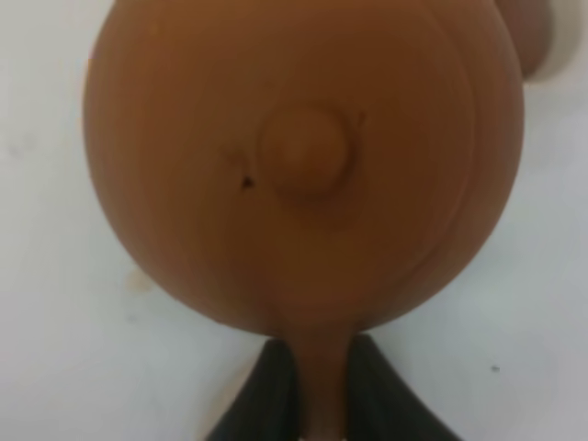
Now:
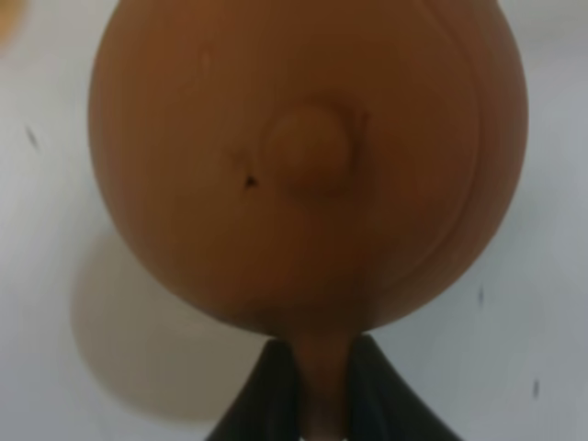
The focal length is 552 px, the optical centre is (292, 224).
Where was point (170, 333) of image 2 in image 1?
out of view
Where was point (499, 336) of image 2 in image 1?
out of view
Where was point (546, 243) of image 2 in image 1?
out of view
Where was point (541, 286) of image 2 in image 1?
out of view
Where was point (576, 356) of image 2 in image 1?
out of view
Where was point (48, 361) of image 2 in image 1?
out of view
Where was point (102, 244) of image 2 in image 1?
[230, 387]
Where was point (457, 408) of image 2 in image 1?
out of view
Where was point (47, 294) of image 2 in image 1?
[170, 419]
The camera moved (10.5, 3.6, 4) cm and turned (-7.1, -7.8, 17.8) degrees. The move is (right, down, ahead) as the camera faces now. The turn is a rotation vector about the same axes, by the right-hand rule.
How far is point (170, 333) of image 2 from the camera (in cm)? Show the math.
In image 1: out of view, so can't triangulate
Depth by eye ≈ 24.5 cm
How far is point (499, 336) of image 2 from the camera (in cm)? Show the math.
In image 1: out of view, so can't triangulate
Depth by eye ≈ 28.6 cm
